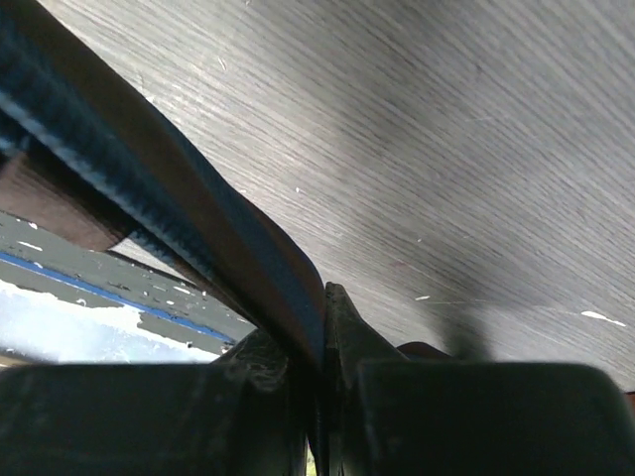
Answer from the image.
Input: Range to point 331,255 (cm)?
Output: 20.8
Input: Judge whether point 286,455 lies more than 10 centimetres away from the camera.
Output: No
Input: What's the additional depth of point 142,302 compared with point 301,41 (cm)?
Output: 18.7
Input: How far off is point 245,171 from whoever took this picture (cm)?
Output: 16.7
